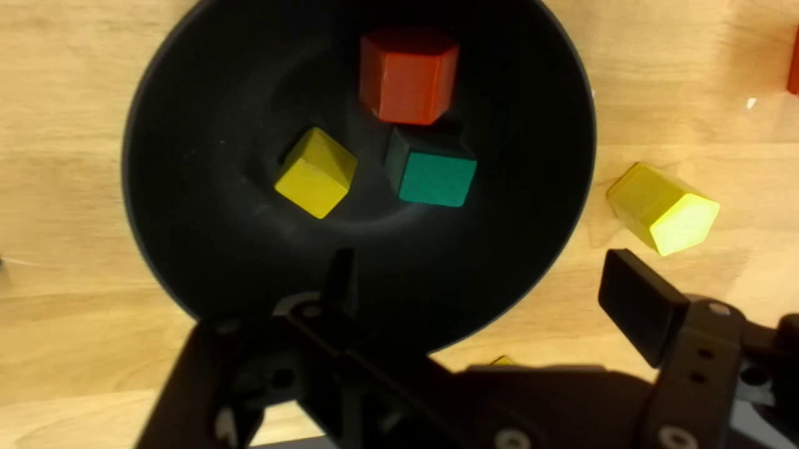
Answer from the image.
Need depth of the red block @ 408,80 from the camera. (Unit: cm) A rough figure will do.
17

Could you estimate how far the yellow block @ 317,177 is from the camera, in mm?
197

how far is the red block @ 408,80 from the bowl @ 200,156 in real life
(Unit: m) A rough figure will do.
0.09

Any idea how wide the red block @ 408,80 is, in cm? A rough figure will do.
4

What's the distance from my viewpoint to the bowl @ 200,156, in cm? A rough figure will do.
18

